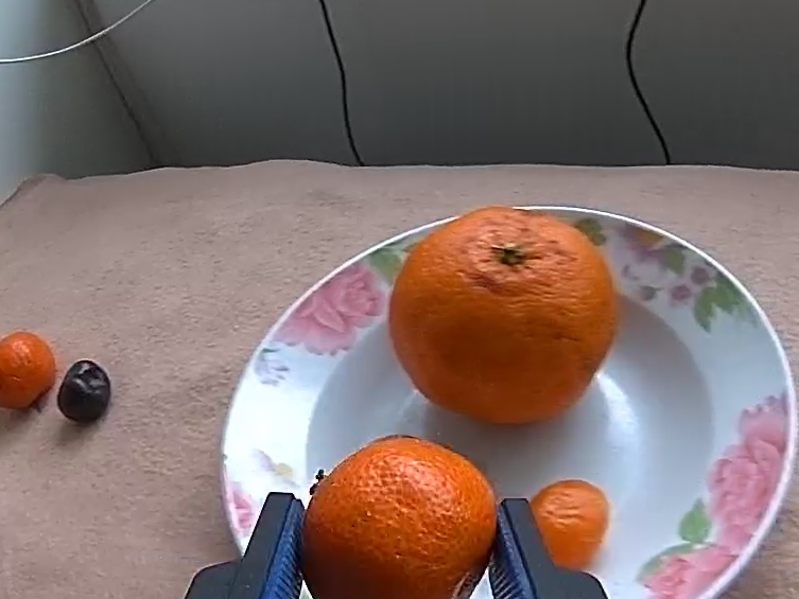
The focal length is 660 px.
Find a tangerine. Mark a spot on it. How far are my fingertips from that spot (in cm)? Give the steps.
Where the fingertips would meet: at (394, 529), depth ≈ 12.9 cm
Tangerine: at (398, 550), depth ≈ 9.8 cm
Ahead = object depth − fingertip depth = 9.8 − 12.9 = -3.1 cm
Right of the fingertips ≈ 0.0 cm
Down from the fingertips ≈ -0.5 cm
Distance = √(ahead² + right² + down²) = √((-3.1)² + 0.0² + (-0.5)²) = 3.1 cm
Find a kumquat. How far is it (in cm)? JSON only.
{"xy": [572, 520], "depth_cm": 16.3}
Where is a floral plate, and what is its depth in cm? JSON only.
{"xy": [745, 358], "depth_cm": 17.9}
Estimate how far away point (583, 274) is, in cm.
18.5
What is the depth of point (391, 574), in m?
0.10
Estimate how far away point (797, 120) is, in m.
0.35
